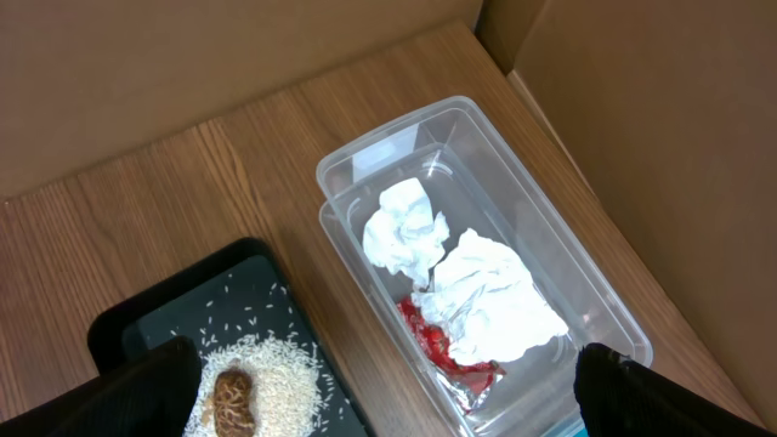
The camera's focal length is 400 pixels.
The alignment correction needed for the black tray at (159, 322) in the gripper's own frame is 24.0 centimetres to the left and 20.2 centimetres down.
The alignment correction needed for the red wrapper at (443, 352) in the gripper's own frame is 5.4 centimetres to the right and 22.8 centimetres down.
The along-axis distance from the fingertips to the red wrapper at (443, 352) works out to 23.3 centimetres.
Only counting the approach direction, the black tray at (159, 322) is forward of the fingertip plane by 24.6 centimetres.
